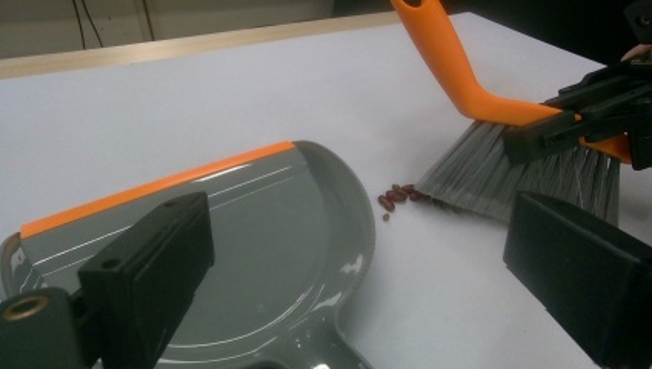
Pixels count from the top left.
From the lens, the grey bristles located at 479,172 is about 0.23 m away.
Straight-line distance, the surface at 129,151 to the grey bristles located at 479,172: 0.25 m.
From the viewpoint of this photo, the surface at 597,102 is 0.22 m away.
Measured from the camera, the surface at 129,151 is 0.25 m away.
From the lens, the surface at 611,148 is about 0.21 m away.
